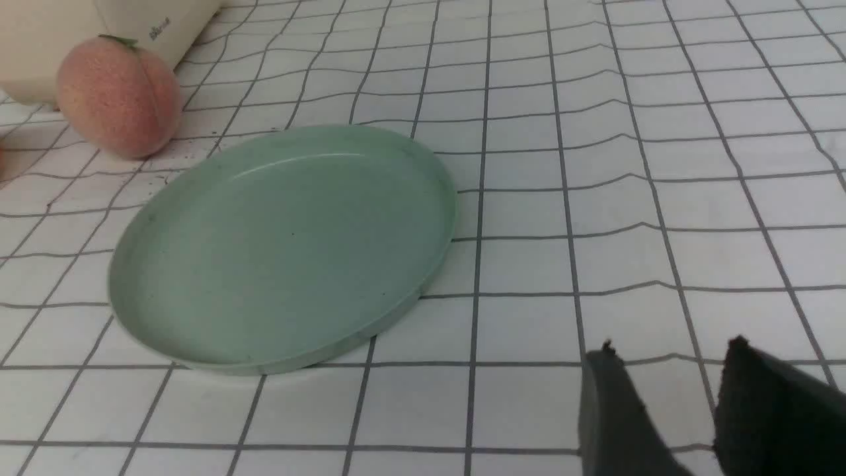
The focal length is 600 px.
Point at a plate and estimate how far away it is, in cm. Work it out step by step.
Pixel: (277, 258)
Edges: (112, 306), (455, 196)
Size in the image = sqrt((455 - 112)**2 + (306 - 196)**2) = 360 px
Physical size ~ 18.3 cm
Depth = focal length * physical size / size in the image = 600 * 18.3 / 360 = 30.5 cm
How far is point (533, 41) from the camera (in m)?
0.48
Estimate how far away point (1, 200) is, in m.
0.42
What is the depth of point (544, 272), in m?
0.30
